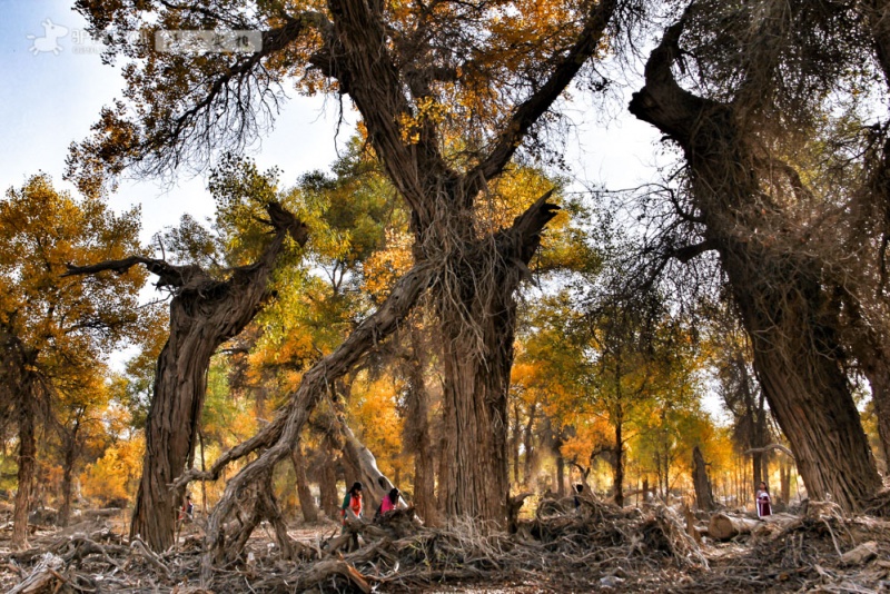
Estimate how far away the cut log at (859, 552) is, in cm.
458.2
